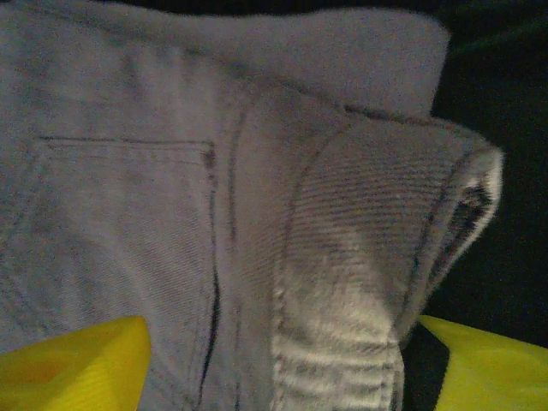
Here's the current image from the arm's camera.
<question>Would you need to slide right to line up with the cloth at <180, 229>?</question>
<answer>nope</answer>
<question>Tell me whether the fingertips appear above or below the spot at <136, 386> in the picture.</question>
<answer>In the picture, the fingertips are above the spot at <136, 386>.</answer>
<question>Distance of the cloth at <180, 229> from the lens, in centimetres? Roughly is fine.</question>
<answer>It's roughly 16 cm from the lens.</answer>
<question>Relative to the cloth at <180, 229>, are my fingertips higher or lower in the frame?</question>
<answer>The fingertips are lower in the frame.</answer>
